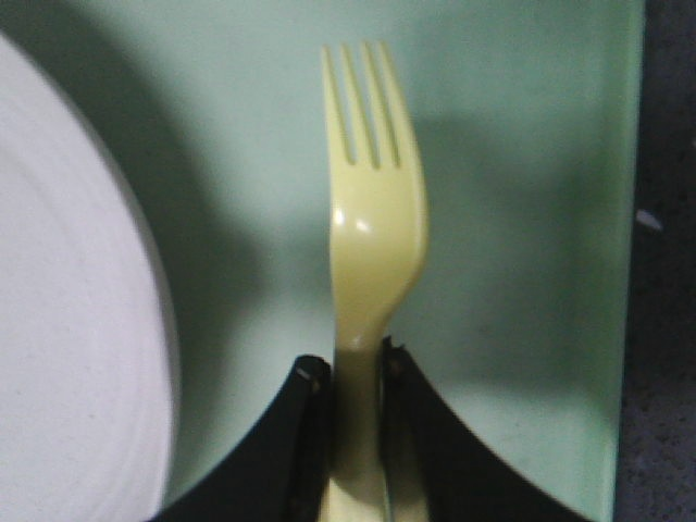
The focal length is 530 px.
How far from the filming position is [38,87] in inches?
5.05

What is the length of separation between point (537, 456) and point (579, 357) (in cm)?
3.1

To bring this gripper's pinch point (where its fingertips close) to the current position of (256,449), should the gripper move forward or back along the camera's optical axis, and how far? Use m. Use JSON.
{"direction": "back", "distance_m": 0.039}

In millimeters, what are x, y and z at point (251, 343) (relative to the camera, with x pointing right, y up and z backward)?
(-27, -28, -157)

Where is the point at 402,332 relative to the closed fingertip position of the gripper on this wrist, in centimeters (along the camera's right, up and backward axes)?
(1.3, 0.8, -3.3)

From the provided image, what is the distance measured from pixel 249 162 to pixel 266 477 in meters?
0.096

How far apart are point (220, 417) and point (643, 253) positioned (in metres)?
0.127

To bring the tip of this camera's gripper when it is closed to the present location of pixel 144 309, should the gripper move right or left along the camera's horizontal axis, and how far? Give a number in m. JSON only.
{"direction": "left", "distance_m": 0.054}

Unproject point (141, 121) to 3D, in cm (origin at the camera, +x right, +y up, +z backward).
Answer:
(-5.7, 3.6, -15.1)

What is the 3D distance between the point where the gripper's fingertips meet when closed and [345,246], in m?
0.033

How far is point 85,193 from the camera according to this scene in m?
0.148

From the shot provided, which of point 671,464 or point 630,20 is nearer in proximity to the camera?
point 630,20

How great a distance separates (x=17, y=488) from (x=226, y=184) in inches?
4.87

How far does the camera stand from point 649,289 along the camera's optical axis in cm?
14.0

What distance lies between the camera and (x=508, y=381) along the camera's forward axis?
0.147m

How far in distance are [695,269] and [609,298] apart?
0.023 m

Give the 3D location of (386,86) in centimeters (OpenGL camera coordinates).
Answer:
(1.0, 3.8, -12.7)

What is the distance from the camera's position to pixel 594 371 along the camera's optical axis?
0.465 ft

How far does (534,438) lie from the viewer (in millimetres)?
149

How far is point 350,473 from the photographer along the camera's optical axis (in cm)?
10.7

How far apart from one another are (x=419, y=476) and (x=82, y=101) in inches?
5.41

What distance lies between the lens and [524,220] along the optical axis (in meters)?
0.139

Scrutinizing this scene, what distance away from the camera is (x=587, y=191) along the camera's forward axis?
136mm

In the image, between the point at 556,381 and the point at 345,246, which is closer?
the point at 345,246
